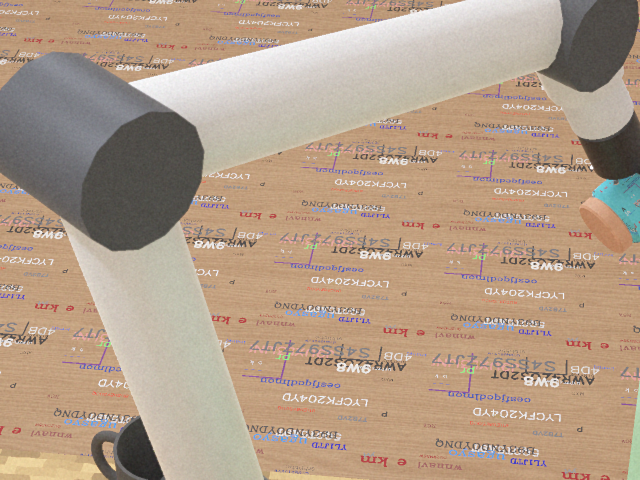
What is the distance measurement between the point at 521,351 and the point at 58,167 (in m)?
2.012

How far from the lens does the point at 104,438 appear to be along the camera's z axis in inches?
51.61

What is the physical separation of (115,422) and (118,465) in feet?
4.722

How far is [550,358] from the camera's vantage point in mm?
2781

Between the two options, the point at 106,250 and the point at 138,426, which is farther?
the point at 138,426

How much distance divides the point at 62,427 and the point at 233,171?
835 mm

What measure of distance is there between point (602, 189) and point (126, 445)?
492 millimetres

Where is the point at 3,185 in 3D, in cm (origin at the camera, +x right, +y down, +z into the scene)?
(-68.8, -11.9, 329.1)

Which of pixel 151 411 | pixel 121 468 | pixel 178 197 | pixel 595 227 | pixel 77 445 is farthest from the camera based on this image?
pixel 77 445

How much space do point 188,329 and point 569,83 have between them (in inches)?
16.63

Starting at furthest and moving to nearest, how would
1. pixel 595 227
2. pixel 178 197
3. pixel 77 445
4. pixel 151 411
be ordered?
1. pixel 77 445
2. pixel 595 227
3. pixel 151 411
4. pixel 178 197

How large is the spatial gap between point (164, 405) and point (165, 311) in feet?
0.294

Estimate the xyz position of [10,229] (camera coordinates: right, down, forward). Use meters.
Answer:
(-0.646, -0.022, 3.160)

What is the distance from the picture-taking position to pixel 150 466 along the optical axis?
1.347 meters

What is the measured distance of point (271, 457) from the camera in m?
2.600

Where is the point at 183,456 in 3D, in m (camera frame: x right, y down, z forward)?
(-0.097, 0.154, 1.076)

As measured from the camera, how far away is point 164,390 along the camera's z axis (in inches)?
40.34

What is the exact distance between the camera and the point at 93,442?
132.2 centimetres

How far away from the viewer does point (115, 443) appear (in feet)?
4.212

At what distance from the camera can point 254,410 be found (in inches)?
106.13

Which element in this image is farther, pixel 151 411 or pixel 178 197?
pixel 151 411

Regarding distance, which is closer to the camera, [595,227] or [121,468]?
[121,468]

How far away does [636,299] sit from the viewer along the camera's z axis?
9.545 ft
